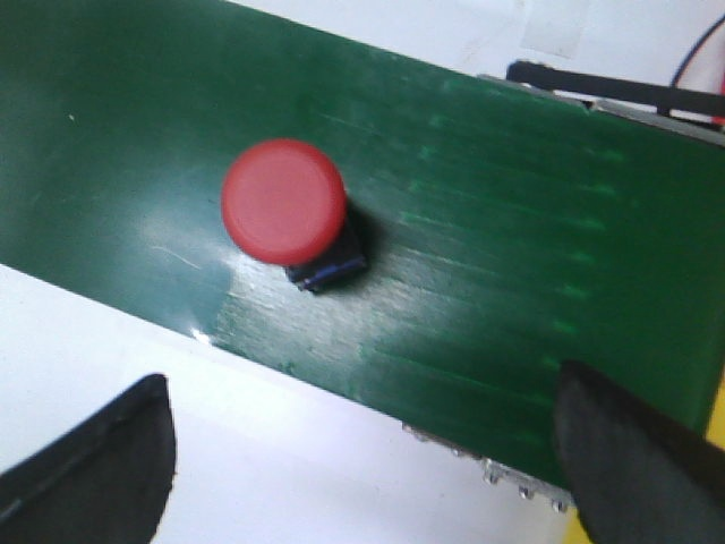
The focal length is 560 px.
Q1. The surface at x=474, y=164 is how far from the camera in centimetres? Digits only.
A1. 23.6

Q2. which one is more distant the surface at x=493, y=189 or the surface at x=514, y=37
A2. surface at x=514, y=37

Q3. From this vantage point, how far off is the surface at x=227, y=58 in centimetres? Digits only.
A3. 25.2

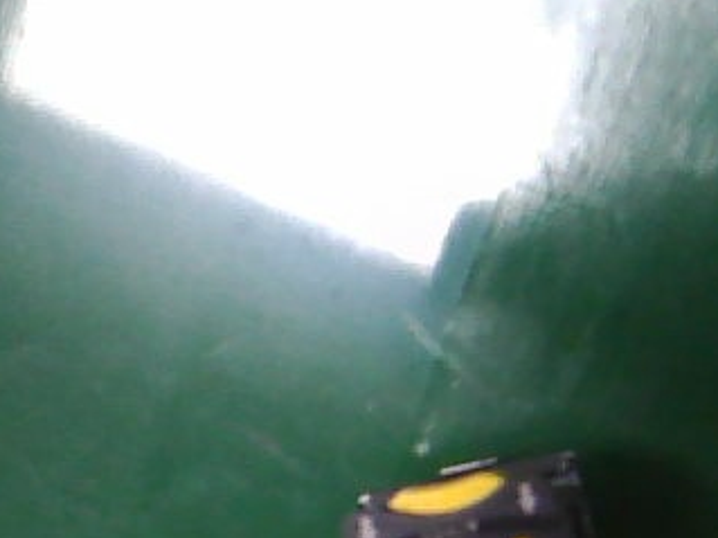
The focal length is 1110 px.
Q4. The surface at x=629, y=264 is how far from the camera in centimetres? Digits only.
A4. 16.5

Q5. From this vantage point, how far off is the surface at x=136, y=505 in centimetres? Digits only.
A5. 18.1

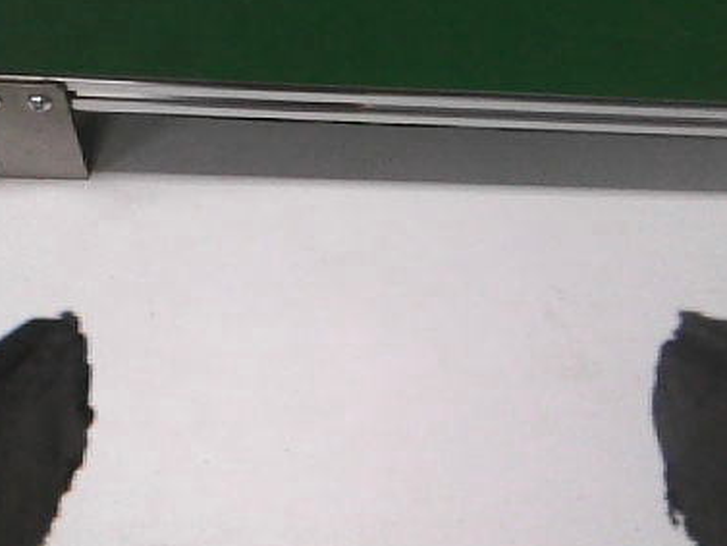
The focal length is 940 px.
Q6. The surface at x=93, y=477 is how far from the camera in centimetres? Digits only.
A6. 32.9

Q7. From this vantage point, how far off is the surface at x=243, y=182 in centimetres? Digits only.
A7. 37.2

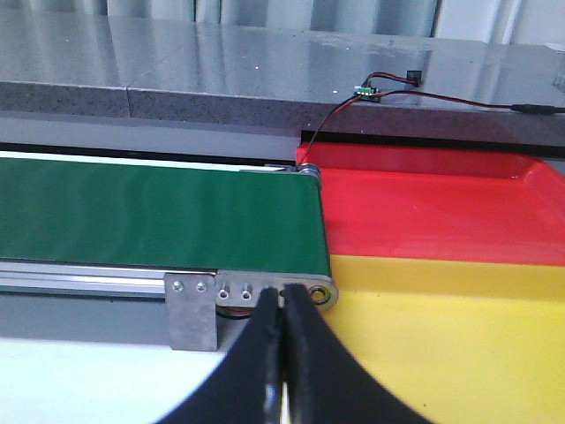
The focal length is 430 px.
Q8. The surface at x=439, y=303 is how far from the camera in centimetres? Digits only.
A8. 36.7

Q9. From this vantage point, how far off is the surface at x=281, y=272 in centimetres? Digits only.
A9. 28.7

